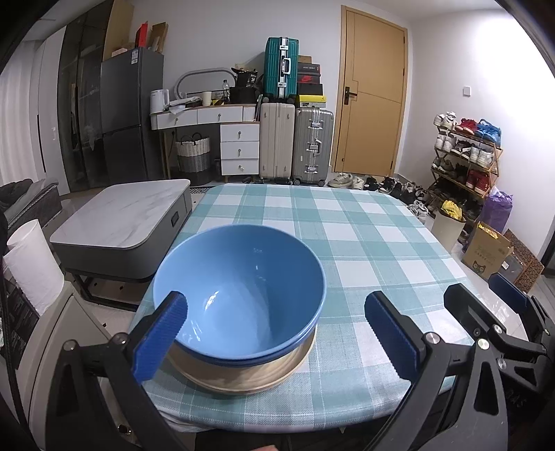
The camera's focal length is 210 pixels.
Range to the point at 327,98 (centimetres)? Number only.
195.4
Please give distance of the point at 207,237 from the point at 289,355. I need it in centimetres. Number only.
17.3
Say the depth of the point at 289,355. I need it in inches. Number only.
8.8
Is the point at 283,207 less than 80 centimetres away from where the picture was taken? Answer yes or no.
yes
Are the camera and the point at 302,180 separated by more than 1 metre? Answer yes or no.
yes
